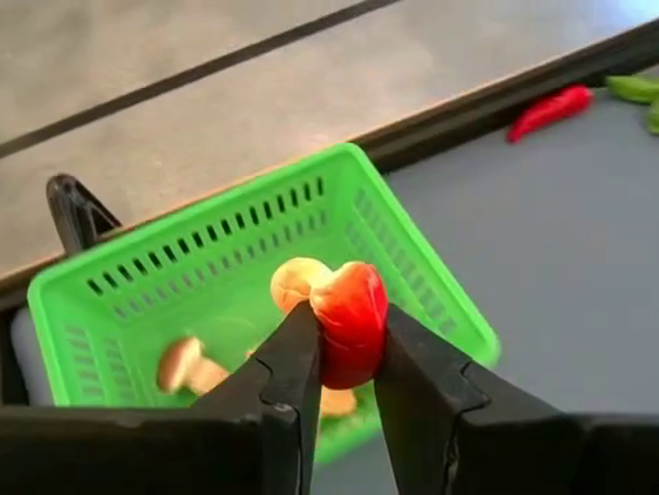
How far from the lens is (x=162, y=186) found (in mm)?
1313

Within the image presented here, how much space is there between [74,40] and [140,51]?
12.50 inches

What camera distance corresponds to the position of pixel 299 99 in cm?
142.9

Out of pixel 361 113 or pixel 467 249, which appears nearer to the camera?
pixel 467 249

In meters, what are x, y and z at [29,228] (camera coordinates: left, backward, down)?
(0.899, -1.272, -0.056)

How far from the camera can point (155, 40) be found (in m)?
1.63

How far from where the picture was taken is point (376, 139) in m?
0.26

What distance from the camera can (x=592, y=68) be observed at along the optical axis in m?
0.28

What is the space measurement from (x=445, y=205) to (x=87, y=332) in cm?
19.4

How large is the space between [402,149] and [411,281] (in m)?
0.10

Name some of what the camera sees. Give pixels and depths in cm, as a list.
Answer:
- green basket (121, 281): 19.4 cm

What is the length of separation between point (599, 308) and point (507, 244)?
0.171ft

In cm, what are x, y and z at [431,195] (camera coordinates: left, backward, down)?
(-5.8, -26.0, -3.0)

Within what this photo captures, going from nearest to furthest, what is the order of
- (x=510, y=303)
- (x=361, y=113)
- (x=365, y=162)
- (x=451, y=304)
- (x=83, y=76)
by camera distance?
(x=451, y=304) < (x=365, y=162) < (x=510, y=303) < (x=361, y=113) < (x=83, y=76)

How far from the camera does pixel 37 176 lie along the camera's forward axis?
1367 mm

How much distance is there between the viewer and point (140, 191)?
1.31 m

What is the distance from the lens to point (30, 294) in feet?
0.55

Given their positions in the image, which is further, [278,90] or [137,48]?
[137,48]
